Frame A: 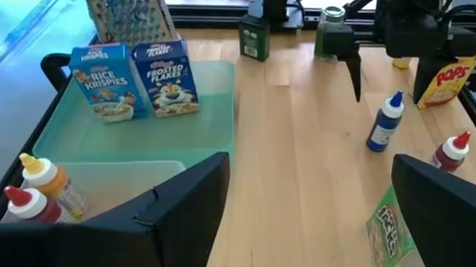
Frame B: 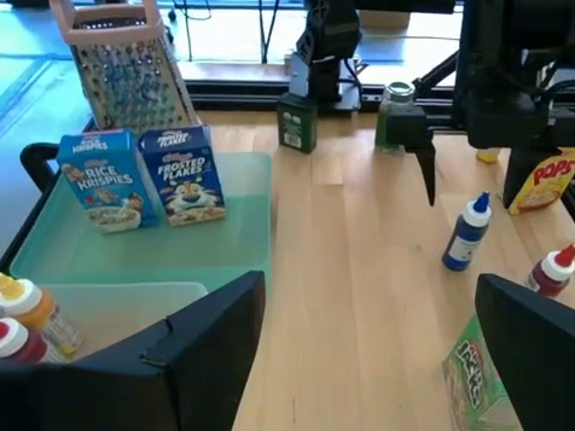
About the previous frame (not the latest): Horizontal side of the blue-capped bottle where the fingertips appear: left
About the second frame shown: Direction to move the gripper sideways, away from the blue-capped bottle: left.
